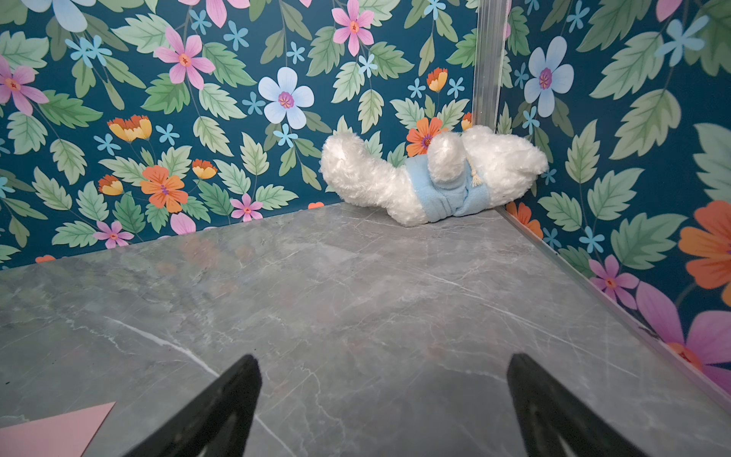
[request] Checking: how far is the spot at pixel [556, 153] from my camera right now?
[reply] 13.4in
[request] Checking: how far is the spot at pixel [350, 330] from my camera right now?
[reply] 10.2in
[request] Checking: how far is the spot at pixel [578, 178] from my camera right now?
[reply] 12.4in
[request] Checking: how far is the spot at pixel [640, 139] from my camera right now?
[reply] 9.7in
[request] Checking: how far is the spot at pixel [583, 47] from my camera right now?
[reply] 11.3in
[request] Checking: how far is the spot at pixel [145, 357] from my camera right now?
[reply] 10.4in
